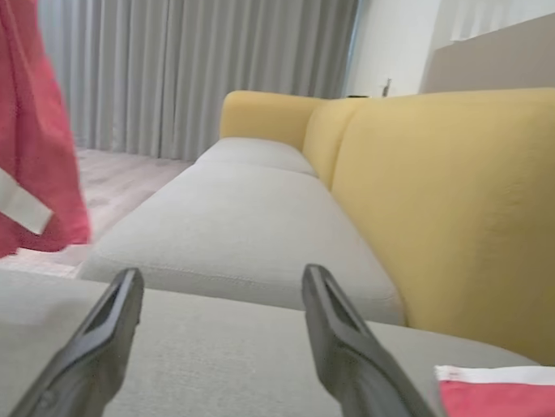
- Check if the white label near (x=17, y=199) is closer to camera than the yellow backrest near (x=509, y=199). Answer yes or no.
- Yes.
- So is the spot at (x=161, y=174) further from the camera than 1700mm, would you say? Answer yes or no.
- Yes.
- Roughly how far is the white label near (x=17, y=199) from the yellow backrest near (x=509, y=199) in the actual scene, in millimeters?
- Around 588mm.
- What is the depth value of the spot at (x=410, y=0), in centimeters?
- Around 217.8cm.
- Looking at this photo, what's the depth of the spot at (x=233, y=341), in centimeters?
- Around 37.6cm.
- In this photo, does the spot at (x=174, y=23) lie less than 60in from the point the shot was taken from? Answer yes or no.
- No.
